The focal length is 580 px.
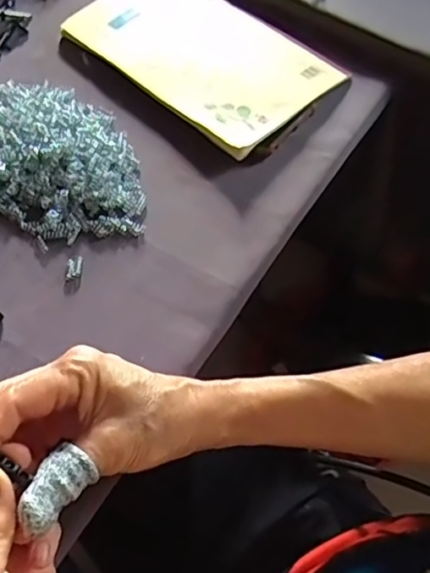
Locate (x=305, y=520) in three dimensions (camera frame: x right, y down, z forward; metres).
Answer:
(0.059, 0.156, 0.395)

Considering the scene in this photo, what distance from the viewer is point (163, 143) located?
46.0 centimetres

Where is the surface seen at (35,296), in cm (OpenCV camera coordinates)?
(-12.0, 0.7, 37.9)

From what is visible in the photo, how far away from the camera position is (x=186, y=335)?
1.232 feet

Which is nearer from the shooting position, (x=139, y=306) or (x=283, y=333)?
(x=139, y=306)

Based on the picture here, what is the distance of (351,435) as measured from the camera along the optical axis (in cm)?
33.4

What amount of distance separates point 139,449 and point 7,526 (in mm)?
70

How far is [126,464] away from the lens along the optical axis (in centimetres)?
28.0

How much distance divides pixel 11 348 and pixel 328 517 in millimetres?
241

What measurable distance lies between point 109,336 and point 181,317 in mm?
48

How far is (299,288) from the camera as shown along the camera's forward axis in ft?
2.788

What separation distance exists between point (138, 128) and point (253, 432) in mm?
263

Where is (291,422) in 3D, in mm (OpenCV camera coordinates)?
(41, 75, 324)

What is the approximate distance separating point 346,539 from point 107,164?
0.304 metres

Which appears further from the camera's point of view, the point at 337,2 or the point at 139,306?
the point at 337,2

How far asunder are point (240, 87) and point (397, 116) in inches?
6.19

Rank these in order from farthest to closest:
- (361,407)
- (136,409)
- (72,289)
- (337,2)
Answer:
(337,2), (72,289), (361,407), (136,409)

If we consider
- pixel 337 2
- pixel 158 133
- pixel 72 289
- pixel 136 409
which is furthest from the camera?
pixel 337 2

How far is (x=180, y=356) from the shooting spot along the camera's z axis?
0.369 meters

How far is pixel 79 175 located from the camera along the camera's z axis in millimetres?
415

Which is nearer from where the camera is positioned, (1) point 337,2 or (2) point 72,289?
(2) point 72,289

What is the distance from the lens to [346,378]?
335 mm

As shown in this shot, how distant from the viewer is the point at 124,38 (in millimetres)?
508
